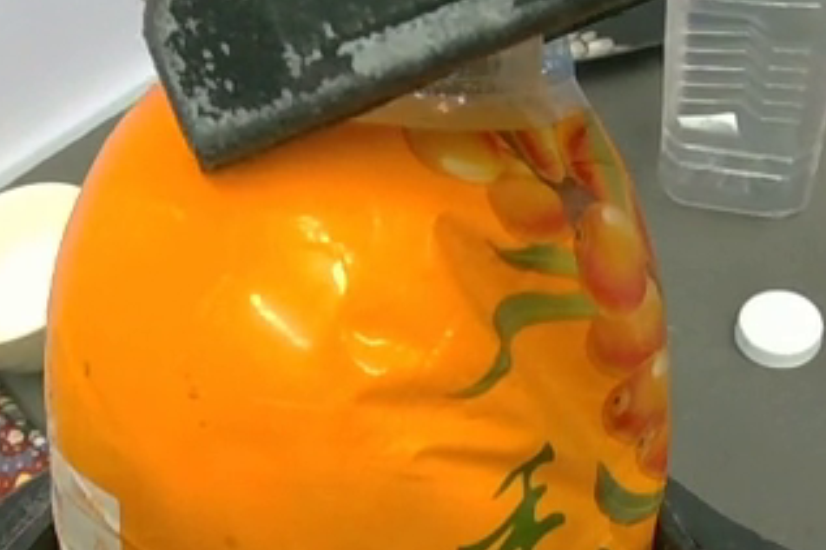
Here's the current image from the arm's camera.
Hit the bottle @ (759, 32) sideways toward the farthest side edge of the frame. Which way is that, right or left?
left
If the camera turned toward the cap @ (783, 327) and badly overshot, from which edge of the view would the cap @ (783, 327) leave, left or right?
left
